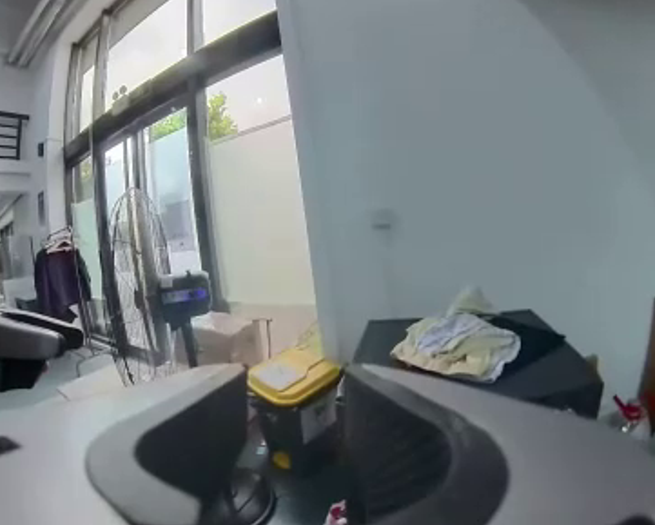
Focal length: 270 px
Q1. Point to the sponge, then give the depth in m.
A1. Not in view

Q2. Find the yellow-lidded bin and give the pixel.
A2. (293, 400)

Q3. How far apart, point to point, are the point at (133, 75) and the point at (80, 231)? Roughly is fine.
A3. 2.0 meters

